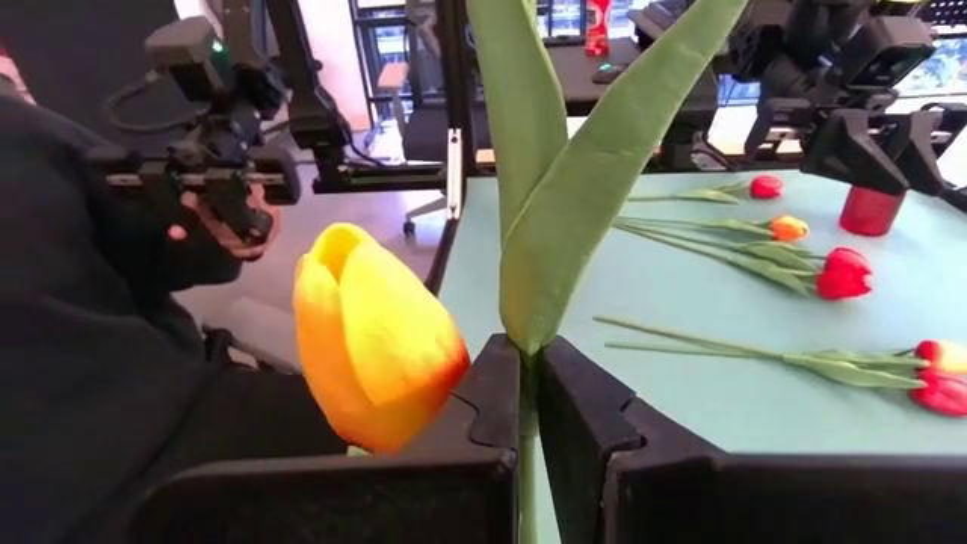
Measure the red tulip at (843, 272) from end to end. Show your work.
True span ≈ 5.8 cm
Endpoints: (843, 248), (843, 298)
Apparent span = 298 - 248 = 50 px
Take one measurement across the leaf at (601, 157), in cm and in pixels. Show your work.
True span ≈ 1.5 cm
Endpoints: (572, 140), (637, 178)
Apparent span = √((637 - 572)² + (178 - 140)²) = 75 px
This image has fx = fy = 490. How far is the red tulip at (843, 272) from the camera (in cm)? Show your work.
Depth = focal length · true span / apparent span = 490 · 5.8 / 50 = 56.8 cm
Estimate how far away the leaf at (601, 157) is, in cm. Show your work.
Depth = focal length · true span / apparent span = 490 · 1.5 / 75 = 9.8 cm
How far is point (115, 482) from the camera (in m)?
0.494
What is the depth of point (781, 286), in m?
0.581
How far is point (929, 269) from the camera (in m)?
0.590
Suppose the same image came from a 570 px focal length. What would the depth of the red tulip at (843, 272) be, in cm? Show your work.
Depth = focal length · true span / apparent span = 570 · 5.8 / 50 = 66.1 cm
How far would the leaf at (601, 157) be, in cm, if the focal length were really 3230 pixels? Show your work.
Depth = focal length · true span / apparent span = 3230 · 1.5 / 75 = 64.6 cm
